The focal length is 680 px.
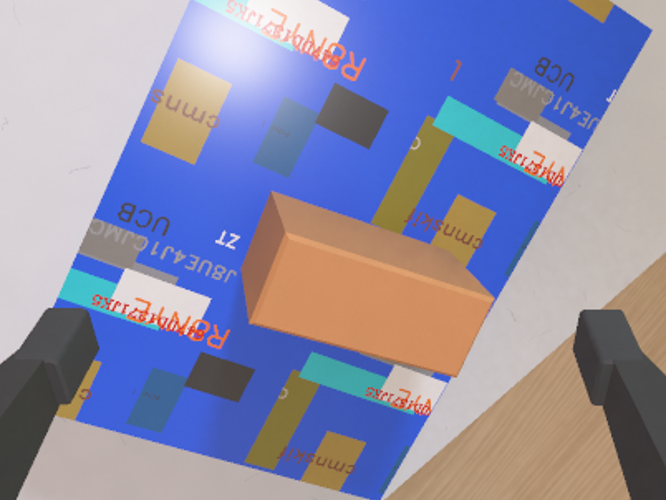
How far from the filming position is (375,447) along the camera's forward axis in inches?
10.90

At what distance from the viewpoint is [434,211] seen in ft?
0.802

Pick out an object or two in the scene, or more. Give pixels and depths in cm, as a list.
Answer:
- block (360, 287): 19.9 cm
- book (347, 108): 22.5 cm

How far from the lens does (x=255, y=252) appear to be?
0.725 ft

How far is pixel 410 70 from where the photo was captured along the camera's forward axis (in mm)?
224

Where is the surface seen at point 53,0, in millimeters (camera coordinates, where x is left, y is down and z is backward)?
(93, -84, -231)

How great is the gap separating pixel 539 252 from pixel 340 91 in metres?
0.131

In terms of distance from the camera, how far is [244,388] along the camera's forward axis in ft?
0.840

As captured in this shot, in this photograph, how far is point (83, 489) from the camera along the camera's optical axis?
0.300 meters

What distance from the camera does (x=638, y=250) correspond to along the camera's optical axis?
310 mm

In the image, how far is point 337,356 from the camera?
0.848 feet

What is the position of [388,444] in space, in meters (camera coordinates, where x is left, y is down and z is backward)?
(-0.023, 0.079, -0.278)
